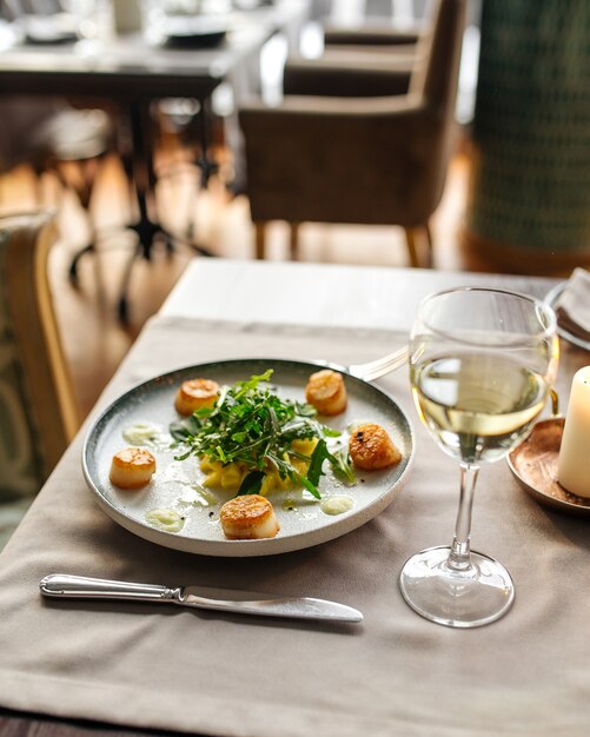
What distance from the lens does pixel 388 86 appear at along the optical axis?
10.2ft

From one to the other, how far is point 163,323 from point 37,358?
0.81ft

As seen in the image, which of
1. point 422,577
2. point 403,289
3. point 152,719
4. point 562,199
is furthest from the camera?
point 562,199

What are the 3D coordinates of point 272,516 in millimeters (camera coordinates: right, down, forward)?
(-18, 118, 655)

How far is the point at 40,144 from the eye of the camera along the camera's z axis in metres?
3.02

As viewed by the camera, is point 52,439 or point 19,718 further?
point 52,439

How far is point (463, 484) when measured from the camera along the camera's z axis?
0.61 meters

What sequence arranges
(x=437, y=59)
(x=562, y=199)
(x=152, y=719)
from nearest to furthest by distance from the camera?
1. (x=152, y=719)
2. (x=437, y=59)
3. (x=562, y=199)

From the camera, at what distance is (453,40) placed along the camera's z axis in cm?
240

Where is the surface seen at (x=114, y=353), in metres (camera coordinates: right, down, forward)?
(-0.57, -0.05, 2.59)

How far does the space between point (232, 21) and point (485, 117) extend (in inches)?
39.4

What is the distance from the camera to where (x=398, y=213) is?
8.72 feet

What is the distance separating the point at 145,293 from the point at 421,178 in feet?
3.49

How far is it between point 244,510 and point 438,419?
176 mm

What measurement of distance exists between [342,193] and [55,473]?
79.5 inches

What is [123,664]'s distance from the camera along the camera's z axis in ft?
1.87

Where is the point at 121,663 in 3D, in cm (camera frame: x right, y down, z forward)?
(-12, 21, 57)

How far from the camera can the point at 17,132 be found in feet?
9.84

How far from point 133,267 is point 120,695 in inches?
107

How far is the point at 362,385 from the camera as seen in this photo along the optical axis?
860 mm

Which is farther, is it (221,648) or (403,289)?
(403,289)

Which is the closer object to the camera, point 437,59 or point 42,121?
point 437,59

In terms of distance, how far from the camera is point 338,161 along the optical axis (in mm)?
2574
